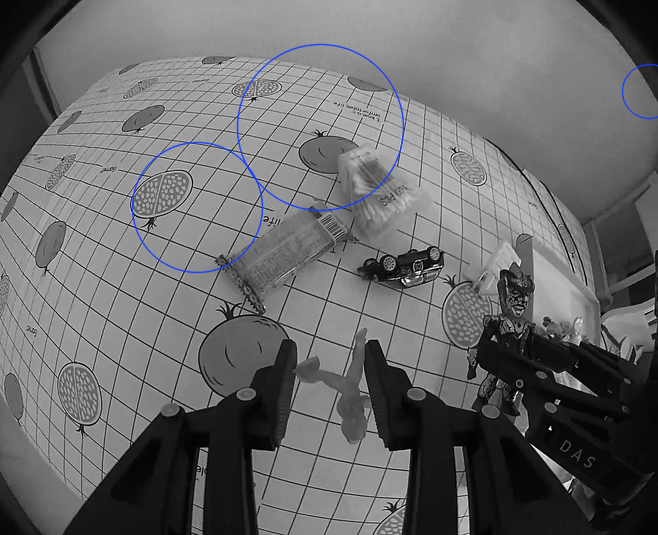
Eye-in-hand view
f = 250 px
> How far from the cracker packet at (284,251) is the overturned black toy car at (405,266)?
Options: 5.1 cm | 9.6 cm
9.6 cm
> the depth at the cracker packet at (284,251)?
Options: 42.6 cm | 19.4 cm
19.4 cm
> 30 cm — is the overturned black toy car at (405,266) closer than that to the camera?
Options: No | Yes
Yes
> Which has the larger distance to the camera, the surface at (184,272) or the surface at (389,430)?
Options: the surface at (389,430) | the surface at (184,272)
the surface at (184,272)
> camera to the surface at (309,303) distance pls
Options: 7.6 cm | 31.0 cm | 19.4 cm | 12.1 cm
19.4 cm
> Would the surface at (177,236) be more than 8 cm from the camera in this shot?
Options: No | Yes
Yes
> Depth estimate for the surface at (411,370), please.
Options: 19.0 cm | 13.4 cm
19.0 cm
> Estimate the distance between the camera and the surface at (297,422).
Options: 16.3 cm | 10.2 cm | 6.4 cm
16.3 cm
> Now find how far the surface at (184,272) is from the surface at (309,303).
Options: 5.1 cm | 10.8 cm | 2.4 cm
10.8 cm
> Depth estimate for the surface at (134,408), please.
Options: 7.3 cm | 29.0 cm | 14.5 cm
14.5 cm
